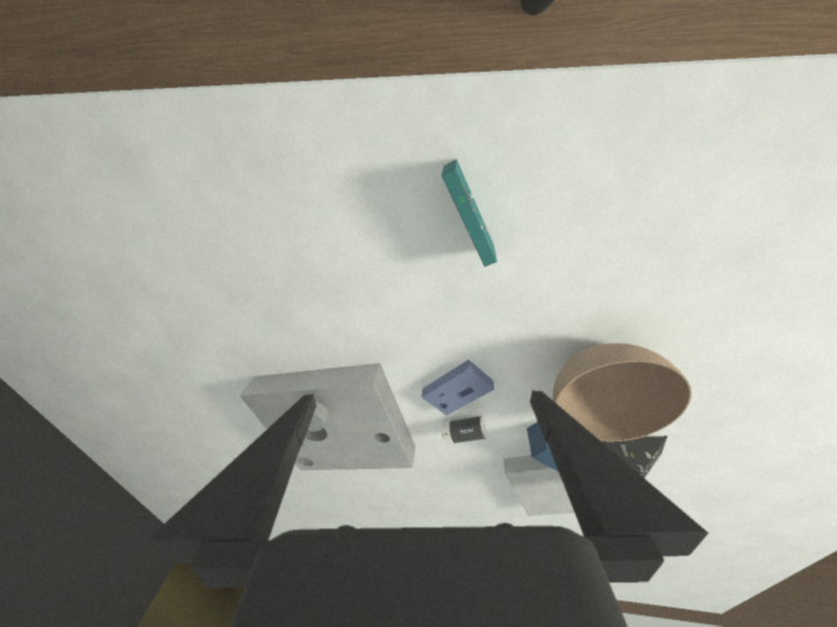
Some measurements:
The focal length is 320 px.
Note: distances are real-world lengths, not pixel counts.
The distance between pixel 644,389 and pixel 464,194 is 329 millimetres.
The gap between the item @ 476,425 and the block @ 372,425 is 61 millimetres.
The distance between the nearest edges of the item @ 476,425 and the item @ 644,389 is 113 millimetres.
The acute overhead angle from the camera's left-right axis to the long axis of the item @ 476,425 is 24 degrees.
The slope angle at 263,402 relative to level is 0 degrees.
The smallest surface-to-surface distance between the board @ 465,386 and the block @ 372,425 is 47 millimetres.
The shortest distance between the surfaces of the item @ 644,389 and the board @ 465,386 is 73 millimetres.
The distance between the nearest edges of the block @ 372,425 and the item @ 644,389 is 215 millimetres.
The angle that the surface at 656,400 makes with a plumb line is 23 degrees.
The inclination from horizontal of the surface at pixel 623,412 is 63 degrees.
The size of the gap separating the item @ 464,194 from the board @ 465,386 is 155 millimetres.
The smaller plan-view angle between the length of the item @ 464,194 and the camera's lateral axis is 61 degrees.
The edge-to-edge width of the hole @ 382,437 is 25 millimetres.
